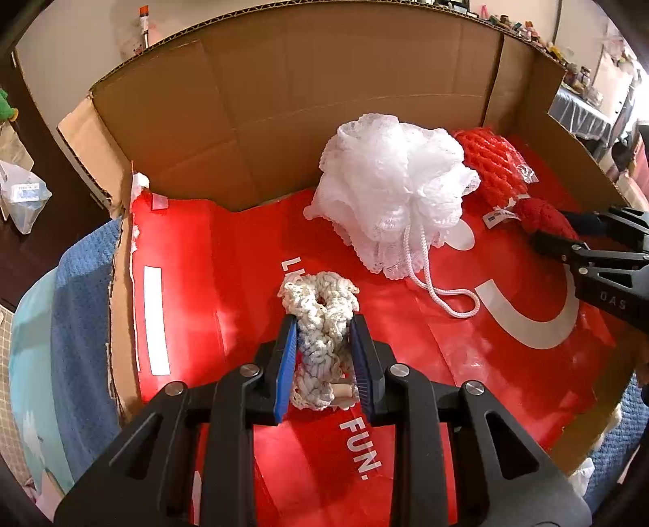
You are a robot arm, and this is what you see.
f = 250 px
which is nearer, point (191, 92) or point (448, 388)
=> point (448, 388)
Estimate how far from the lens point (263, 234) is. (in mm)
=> roughly 171 mm
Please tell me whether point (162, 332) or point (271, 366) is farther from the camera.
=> point (162, 332)
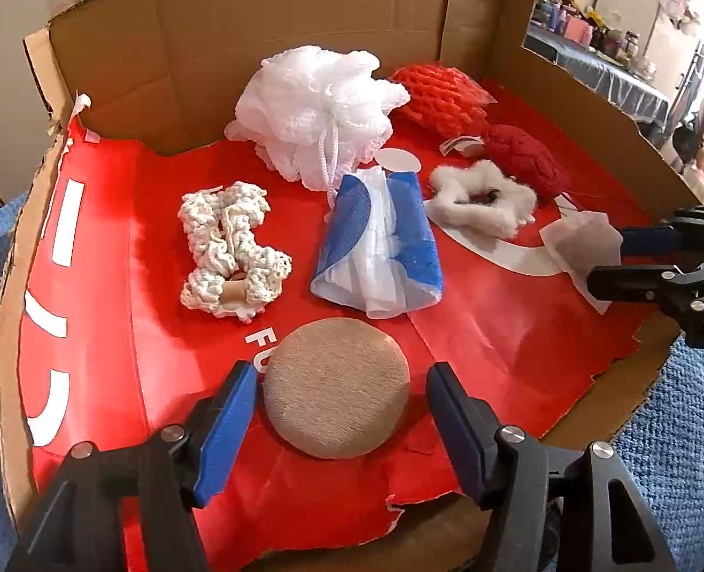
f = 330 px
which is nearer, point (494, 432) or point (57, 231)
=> point (494, 432)
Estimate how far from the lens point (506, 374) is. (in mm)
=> roughly 129 mm
